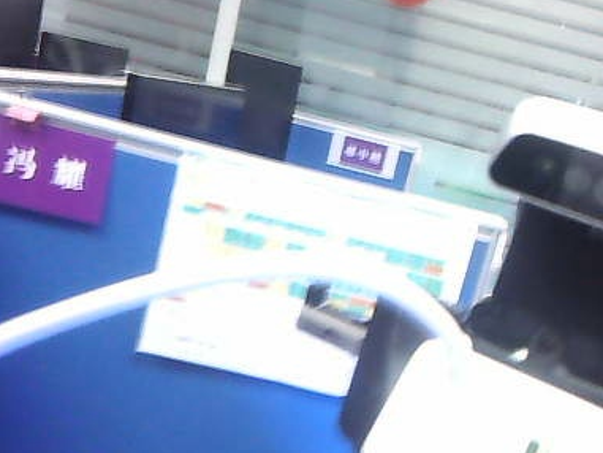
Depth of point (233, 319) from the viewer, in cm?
67.4

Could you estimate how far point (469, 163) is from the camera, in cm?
159.2

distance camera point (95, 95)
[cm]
90.0

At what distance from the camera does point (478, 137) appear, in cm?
157.9

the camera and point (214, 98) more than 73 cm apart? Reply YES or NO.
YES

